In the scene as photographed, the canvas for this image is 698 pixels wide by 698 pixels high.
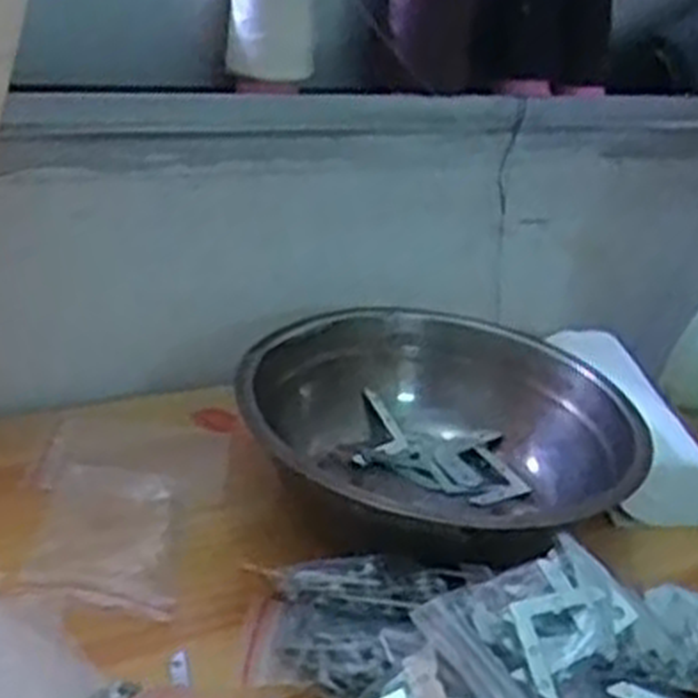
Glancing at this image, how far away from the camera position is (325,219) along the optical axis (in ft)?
2.279

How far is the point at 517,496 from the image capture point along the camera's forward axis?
2.034 feet

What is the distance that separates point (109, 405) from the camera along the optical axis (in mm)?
676

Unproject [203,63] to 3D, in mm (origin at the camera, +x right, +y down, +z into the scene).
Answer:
(-88, -173, 673)

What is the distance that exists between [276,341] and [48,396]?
0.501 feet

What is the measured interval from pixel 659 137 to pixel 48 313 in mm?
445

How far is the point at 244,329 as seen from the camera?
0.712 m

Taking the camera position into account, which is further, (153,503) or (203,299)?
(203,299)

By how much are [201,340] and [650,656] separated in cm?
35.7

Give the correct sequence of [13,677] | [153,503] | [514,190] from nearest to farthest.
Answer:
[13,677], [153,503], [514,190]

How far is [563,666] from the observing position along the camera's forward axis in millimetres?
433

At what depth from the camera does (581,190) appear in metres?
0.785

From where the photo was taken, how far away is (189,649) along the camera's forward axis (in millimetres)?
474

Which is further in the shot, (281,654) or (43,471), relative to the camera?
(43,471)

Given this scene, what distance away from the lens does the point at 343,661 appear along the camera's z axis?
45.7 centimetres

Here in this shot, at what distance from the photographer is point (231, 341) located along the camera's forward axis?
714mm

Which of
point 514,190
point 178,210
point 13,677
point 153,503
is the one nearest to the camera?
point 13,677

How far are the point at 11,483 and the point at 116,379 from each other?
0.129m

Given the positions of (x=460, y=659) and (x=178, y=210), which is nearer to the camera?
(x=460, y=659)

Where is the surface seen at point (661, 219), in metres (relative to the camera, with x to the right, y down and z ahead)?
(0.234, -0.097, 0.813)

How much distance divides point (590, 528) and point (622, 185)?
0.982 feet

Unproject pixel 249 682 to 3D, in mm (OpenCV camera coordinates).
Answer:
(-40, 135, 444)

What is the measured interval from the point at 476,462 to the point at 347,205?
0.185 meters
